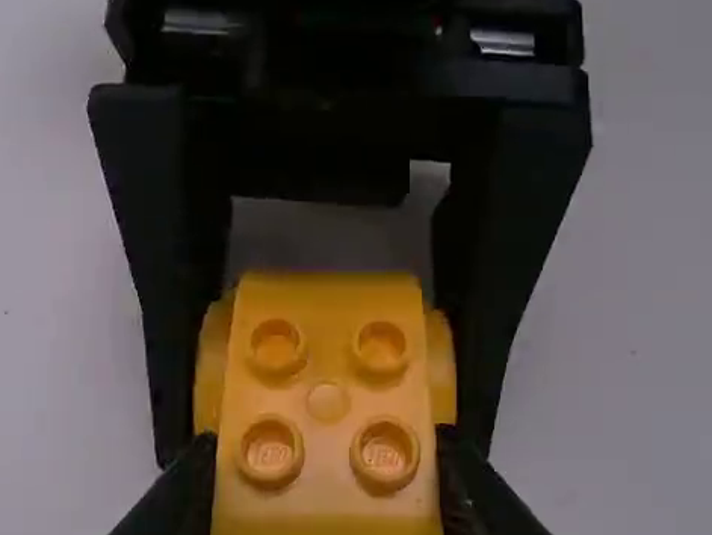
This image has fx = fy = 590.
The spot at (576, 283) and the spot at (135, 150) differ in depth, and the closer of them is the spot at (135, 150).
Measured from the camera, the spot at (687, 485) is 147 millimetres away.
The distance from the spot at (183, 157) to the spot at (647, 160) is 172 millimetres.
The spot at (183, 157) lies at roughly 109 millimetres from the camera.
Of the spot at (647, 160) and the spot at (340, 236), nearest the camera position is the spot at (340, 236).
The depth of the spot at (700, 420) is 157 millimetres.
